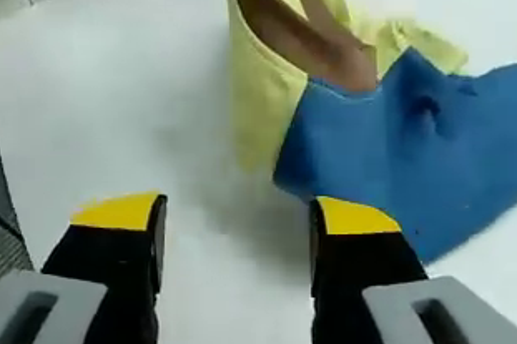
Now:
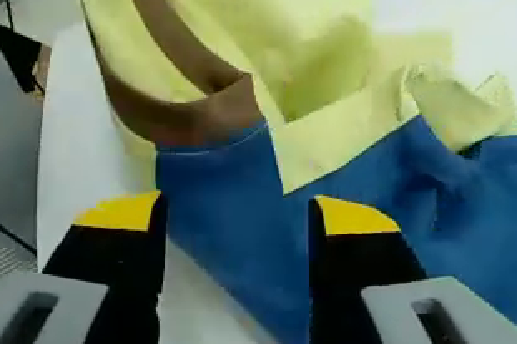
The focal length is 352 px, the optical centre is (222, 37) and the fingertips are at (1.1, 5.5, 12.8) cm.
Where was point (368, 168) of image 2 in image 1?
[380, 95]
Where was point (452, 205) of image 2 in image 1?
[442, 121]
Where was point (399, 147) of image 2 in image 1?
[402, 74]
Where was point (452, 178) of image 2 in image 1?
[444, 97]
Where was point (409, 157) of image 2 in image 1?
[410, 82]
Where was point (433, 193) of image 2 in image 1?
[428, 114]
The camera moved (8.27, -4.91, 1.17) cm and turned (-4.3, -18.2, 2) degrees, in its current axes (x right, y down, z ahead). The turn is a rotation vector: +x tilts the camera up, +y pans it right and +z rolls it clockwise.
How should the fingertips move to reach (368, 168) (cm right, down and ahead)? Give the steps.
Same point in image 1: (380, 95)
Lens distortion: noticeable, but triangulation still works here
Without the rotation = (380, 95) rotated by (4.3, 18.2, -2) degrees = (542, 69)
Shift in x = 542 - 368 = 174 px
Pixels from centre = 542 - 222 = 320 px
Depth = (focal length * move right - pixels from centre * move ahead) / shift = (352 * 8.27 - 320 * 1.17) / 174 = (2911.04 - 374.4) / 174 = 2536.64 / 174 = 14.6 cm
Right of the camera: about 6.8 cm
Down from the camera: about 6.1 cm
From the fingertips = (right, down, depth) - fingertips = (6.8, 6.1, 14.6) - (1.1, 5.5, 12.8) = (5.7, 0.6, 1.8) cm
Between the fingers? no
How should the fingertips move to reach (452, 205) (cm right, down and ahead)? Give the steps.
Same point in image 1: (442, 121)
Lens distortion: noticeable, but triangulation still works here
Without the rotation = (442, 121) rotated by (4.3, 18.2, -2) degrees = (642, 103)
Shift in x = 642 - 452 = 190 px
Pixels from centre = 642 - 222 = 420 px
Depth = (focal length * move right - pixels from centre * move ahead) / shift = (352 * 8.27 - 420 * 1.17) / 190 = (2911.04 - 491.4) / 190 = 2419.64 / 190 = 12.7 cm
Right of the camera: about 11.0 cm
Down from the camera: about 8.0 cm
From the fingertips = (right, down, depth) - fingertips = (11.0, 8.0, 12.7) - (1.1, 5.5, 12.8) = (9.9, 2.5, -0.1) cm
Between the fingers? no
